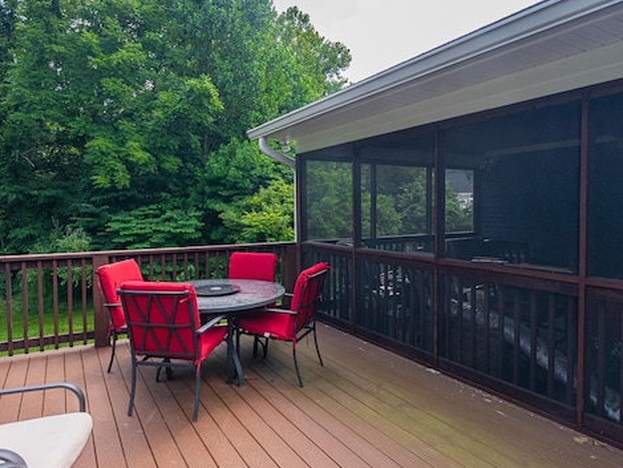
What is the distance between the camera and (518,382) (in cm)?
305

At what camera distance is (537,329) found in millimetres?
2949

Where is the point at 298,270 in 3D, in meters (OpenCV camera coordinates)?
(-0.18, 0.50, 5.63)

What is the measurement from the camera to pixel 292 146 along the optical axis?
1021cm

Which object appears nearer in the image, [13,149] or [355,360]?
[355,360]

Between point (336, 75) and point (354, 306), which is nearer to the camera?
point (354, 306)

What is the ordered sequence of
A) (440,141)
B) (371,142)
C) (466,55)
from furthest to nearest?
(371,142)
(440,141)
(466,55)

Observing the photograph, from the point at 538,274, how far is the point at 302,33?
16.5 meters

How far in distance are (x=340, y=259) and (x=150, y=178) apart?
7.02 meters

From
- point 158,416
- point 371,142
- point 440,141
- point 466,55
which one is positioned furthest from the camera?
point 371,142

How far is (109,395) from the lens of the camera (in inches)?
126

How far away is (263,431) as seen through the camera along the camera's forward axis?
8.76ft

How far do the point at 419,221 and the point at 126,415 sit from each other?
294 cm

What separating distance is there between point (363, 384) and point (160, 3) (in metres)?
10.9

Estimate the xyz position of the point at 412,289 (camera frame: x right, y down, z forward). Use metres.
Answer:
(0.96, 0.52, 3.91)

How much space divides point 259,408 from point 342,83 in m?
17.4

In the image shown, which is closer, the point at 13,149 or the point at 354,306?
the point at 354,306

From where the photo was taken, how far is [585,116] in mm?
2538

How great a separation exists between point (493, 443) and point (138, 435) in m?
2.20

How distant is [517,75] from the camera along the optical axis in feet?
9.42

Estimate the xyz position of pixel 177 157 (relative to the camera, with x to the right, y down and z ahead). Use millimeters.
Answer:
(-3330, -1905, 10178)

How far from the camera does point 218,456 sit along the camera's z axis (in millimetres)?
2392

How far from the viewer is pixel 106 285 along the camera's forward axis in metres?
3.42
